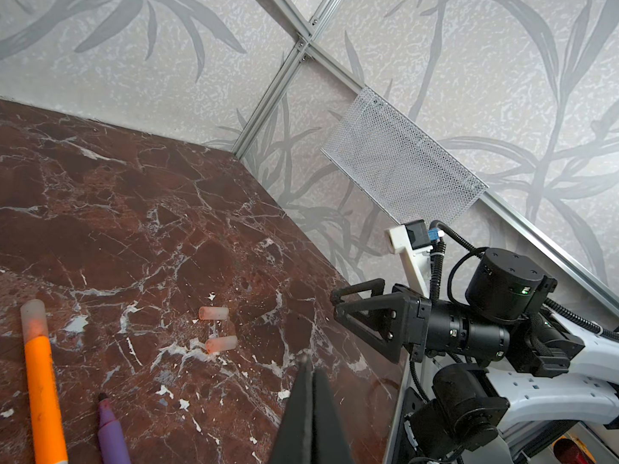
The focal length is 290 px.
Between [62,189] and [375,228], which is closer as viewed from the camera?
[62,189]

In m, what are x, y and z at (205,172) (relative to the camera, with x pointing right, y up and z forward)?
(-0.241, 0.130, 0.665)

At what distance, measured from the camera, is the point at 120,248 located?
371 mm

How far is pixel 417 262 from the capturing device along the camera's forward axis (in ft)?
1.12

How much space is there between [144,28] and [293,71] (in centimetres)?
41.5

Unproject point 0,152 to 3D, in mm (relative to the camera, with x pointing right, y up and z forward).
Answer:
(-380, 92, 354)

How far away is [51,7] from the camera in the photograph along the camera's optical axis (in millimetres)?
418

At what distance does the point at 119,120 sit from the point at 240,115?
0.33m

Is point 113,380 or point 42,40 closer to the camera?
point 113,380

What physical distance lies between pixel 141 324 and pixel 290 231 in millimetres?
453

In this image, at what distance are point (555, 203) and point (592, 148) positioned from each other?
0.397 feet

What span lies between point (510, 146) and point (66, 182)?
836 mm

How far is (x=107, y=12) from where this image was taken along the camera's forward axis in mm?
467

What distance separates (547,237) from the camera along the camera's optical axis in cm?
61.3

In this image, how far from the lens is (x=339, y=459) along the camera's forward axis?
6.2 cm

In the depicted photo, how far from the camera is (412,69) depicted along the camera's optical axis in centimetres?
71.3

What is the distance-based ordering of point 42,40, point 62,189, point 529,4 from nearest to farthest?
point 62,189 < point 42,40 < point 529,4

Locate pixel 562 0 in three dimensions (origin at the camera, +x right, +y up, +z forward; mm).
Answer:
(529, 452, 578)

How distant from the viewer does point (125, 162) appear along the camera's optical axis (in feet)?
1.64

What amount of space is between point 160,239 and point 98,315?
5.75 inches

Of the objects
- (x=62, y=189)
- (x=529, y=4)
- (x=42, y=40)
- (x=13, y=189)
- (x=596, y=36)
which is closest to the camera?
(x=13, y=189)

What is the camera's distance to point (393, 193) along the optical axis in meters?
0.72

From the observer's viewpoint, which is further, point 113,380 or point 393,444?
point 393,444
